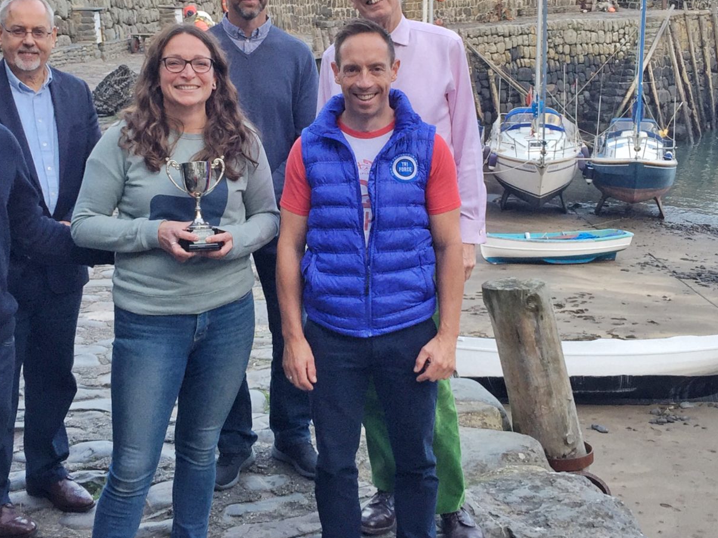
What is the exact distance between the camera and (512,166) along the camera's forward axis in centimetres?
2073

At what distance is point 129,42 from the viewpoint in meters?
17.9

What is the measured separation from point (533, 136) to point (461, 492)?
62.4 feet

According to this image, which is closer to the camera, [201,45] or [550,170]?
[201,45]

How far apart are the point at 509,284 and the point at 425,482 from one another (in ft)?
7.05

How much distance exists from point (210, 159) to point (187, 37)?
33cm

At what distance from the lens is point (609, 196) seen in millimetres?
21429

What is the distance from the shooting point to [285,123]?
3542 millimetres

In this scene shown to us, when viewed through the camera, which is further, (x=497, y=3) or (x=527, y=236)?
(x=497, y=3)

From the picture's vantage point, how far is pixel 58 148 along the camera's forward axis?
3316 millimetres

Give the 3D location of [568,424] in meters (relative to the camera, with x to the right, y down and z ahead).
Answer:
(1.03, 0.76, 5.12)

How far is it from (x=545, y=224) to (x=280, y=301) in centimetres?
1790

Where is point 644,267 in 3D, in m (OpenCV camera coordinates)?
(4.47, -0.03, 16.29)

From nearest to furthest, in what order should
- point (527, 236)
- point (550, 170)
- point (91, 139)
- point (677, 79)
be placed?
point (91, 139) < point (527, 236) < point (550, 170) < point (677, 79)

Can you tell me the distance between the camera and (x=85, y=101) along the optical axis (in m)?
3.42

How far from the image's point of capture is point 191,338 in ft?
8.95

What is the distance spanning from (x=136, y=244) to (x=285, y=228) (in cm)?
44

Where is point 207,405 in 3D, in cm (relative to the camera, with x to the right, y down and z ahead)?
(-41, 37, 282)

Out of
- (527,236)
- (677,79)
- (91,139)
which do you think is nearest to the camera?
(91,139)

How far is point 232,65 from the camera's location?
3.51 metres

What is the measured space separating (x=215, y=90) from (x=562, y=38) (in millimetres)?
32953

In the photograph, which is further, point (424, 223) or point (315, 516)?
point (315, 516)

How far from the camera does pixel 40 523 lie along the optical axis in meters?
3.46
